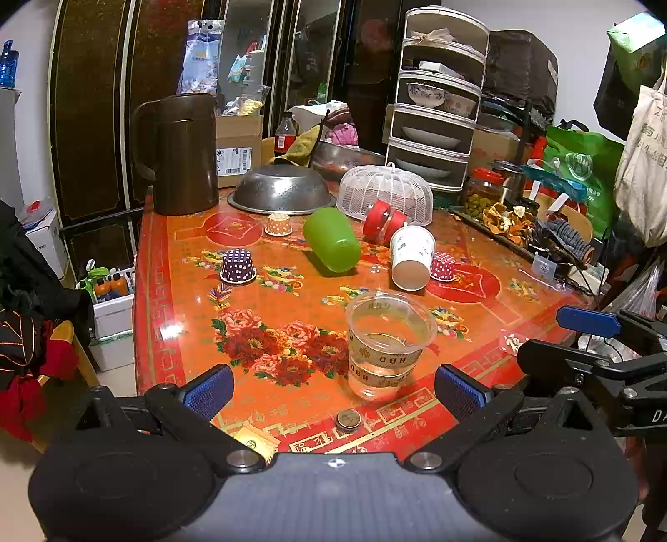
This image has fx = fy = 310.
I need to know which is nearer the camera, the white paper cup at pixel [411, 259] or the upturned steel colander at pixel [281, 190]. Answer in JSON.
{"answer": "white paper cup"}
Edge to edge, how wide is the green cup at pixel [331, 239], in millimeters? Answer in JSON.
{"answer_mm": 63}
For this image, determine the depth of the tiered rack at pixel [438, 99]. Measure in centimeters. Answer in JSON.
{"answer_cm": 61.6}
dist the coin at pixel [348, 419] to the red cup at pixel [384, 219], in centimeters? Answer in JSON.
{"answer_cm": 35.5}
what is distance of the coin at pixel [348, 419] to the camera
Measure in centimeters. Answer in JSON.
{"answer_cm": 24.0}
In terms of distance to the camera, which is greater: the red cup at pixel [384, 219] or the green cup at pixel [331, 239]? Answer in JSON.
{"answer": "red cup"}
